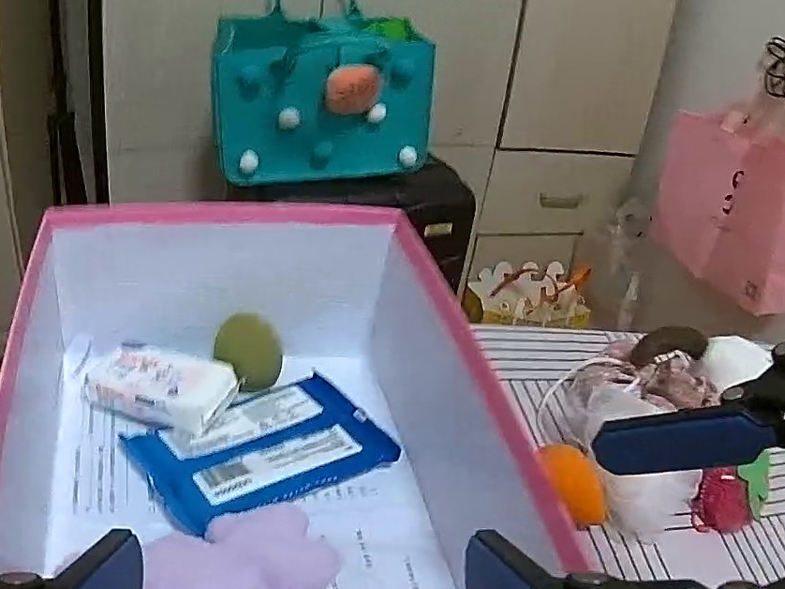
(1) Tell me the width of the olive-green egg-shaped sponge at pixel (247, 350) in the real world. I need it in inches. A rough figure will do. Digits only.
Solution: 2
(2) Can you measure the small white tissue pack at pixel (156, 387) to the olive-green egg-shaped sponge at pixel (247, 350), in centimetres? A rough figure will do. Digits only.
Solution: 6
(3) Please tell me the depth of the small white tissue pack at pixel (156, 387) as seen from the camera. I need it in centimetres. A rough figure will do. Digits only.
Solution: 38
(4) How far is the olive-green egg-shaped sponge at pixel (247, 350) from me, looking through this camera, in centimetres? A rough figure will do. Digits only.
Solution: 40
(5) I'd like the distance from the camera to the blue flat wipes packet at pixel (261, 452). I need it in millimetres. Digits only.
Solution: 363
